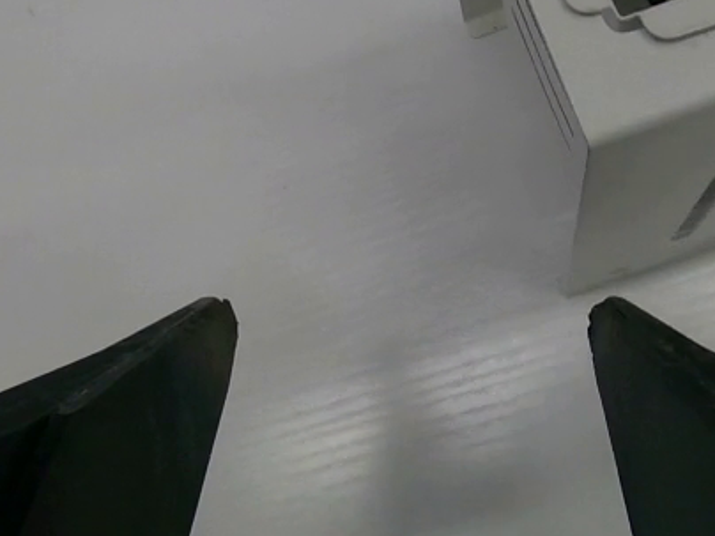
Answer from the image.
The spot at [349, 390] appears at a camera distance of 0.230 m.
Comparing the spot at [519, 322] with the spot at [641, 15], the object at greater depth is the spot at [519, 322].
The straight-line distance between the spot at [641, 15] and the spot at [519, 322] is 0.134 m.
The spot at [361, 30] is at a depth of 0.256 m.
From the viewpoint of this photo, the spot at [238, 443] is 0.236 m away.
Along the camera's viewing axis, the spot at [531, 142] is 0.230 m out.
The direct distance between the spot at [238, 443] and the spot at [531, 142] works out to 0.140 m.
